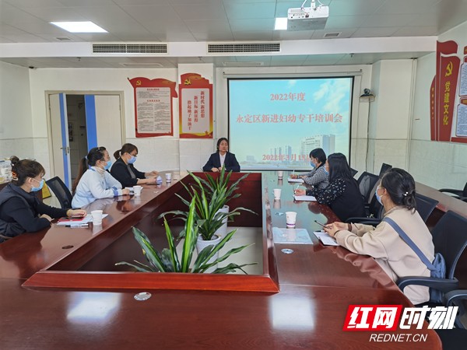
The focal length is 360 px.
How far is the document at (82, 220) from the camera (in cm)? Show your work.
Opposite edges: (57, 225), (108, 215)
Real size ≈ 36.6 cm
Size in the image = √((108 - 57)² + (225 - 215)²) = 52 px
Depth = focal length · real size / size in the image = 360 · 36.6 / 52 = 253.4 cm
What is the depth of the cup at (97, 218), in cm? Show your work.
Opposite edges: (97, 209), (97, 225)
Real size ≈ 10.8 cm
Size in the image = 225 - 209 = 16 px
Depth = focal length · real size / size in the image = 360 · 10.8 / 16 = 243.0 cm
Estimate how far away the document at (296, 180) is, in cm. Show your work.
Opposite edges: (287, 179), (303, 181)
Real size ≈ 19.8 cm
Size in the image = √((303 - 287)² + (181 - 179)²) = 16 px
Depth = focal length · real size / size in the image = 360 · 19.8 / 16 = 445.5 cm
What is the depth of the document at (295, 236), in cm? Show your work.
Opposite edges: (272, 235), (310, 236)
Real size ≈ 22.1 cm
Size in the image = √((310 - 272)² + (236 - 235)²) = 38 px
Depth = focal length · real size / size in the image = 360 · 22.1 / 38 = 209.4 cm
